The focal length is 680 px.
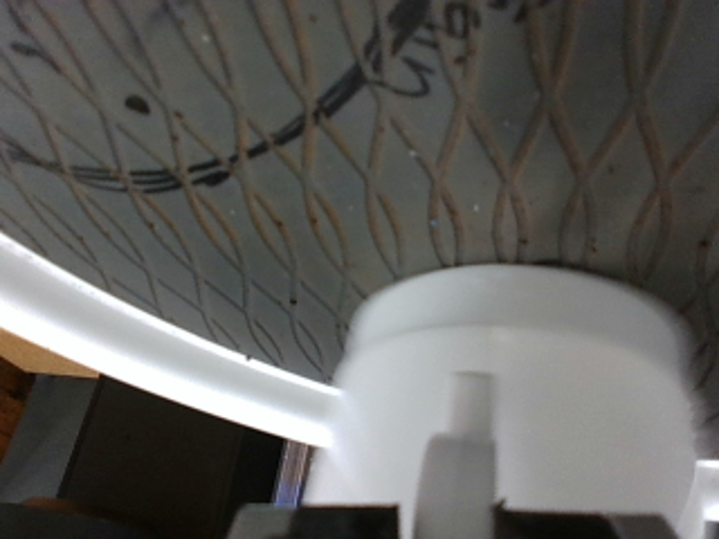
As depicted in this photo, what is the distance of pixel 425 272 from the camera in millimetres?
121

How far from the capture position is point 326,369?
0.164 metres

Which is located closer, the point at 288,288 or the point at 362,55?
the point at 362,55

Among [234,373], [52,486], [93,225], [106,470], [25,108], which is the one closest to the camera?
[25,108]

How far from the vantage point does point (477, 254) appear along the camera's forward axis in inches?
4.46

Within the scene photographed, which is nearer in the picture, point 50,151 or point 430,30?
point 430,30

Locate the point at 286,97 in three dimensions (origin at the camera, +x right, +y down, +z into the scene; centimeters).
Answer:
(-1.1, -2.2, 8.9)

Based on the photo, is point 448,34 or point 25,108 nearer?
point 448,34

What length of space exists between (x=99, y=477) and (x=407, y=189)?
42.9cm

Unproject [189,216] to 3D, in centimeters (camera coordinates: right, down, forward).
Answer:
(-3.1, -0.9, 11.6)

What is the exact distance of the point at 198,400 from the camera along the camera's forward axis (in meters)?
0.163

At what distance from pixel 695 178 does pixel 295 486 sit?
0.477 m

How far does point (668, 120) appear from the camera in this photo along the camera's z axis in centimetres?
8.2

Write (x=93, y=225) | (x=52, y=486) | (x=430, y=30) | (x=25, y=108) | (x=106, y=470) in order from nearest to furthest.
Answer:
1. (x=430, y=30)
2. (x=25, y=108)
3. (x=93, y=225)
4. (x=106, y=470)
5. (x=52, y=486)

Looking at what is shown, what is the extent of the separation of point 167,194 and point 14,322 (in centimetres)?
5.2

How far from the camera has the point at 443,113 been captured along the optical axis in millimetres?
87

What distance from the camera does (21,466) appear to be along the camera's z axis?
79.4cm

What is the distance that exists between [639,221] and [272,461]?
0.460m

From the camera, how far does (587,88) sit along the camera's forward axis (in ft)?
0.263

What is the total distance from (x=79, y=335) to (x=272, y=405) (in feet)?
0.157

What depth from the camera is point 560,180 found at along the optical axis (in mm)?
95

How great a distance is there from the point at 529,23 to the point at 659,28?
1.3 cm

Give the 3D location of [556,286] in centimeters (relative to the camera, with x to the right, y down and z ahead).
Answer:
(3.0, 0.3, 11.3)
